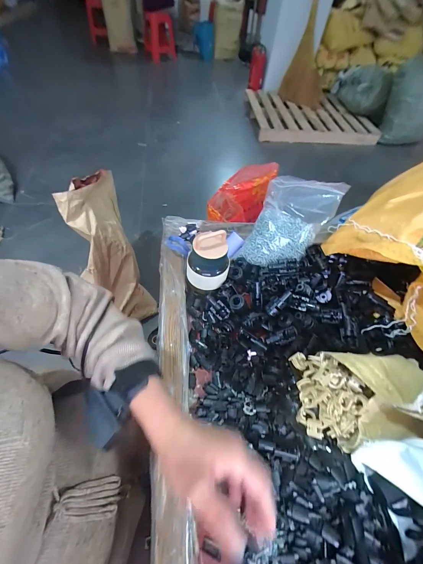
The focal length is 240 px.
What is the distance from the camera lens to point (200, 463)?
209 millimetres

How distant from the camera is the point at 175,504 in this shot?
0.293m

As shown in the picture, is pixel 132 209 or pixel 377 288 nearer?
pixel 377 288

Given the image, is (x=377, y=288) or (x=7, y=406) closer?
(x=7, y=406)

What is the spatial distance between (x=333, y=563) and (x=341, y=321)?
0.297 m

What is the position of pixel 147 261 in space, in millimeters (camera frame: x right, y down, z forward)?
(-401, -131, 1537)

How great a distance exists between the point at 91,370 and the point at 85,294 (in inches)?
3.52

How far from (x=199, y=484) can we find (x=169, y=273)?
13.42 inches

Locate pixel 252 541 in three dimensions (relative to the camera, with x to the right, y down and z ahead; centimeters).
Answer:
(4.8, 30.3, 28.5)

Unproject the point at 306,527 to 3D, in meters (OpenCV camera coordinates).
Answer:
(0.108, 0.280, 0.279)

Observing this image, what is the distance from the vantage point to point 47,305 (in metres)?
0.256

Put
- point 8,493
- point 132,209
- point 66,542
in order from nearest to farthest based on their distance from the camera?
point 8,493 < point 66,542 < point 132,209

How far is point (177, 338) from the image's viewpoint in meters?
0.409

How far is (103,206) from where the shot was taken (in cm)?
82.5

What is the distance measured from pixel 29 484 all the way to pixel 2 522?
22 mm

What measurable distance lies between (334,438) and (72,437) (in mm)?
342

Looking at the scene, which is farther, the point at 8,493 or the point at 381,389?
the point at 381,389

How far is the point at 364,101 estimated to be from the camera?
2154 millimetres

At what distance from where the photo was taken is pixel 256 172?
809 millimetres

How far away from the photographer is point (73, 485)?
0.914ft

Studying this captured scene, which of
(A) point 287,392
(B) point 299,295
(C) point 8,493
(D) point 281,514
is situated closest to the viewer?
(C) point 8,493

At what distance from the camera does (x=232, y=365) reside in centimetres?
39.1

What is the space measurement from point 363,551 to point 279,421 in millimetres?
145
